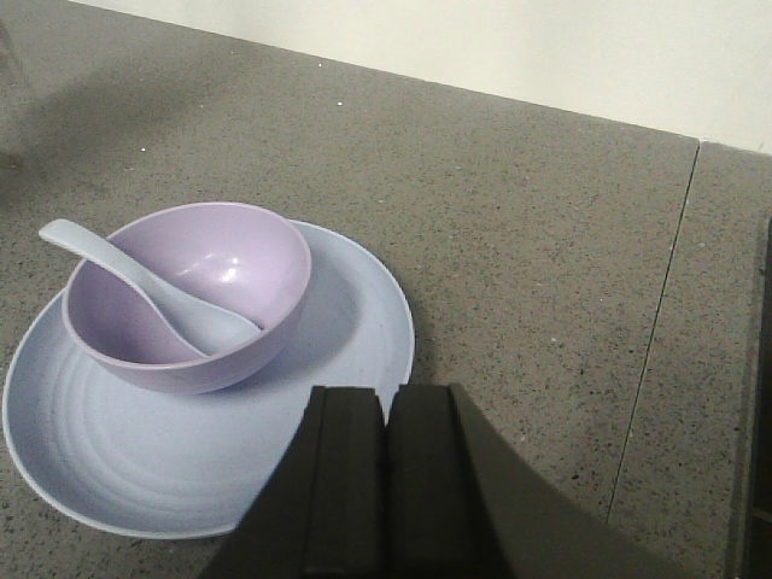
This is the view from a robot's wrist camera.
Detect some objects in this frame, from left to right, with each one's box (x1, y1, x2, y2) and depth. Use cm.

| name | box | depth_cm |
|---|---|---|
| light blue plate | [2, 222, 415, 539] | 31.6 |
| purple bowl | [63, 203, 311, 393] | 39.4 |

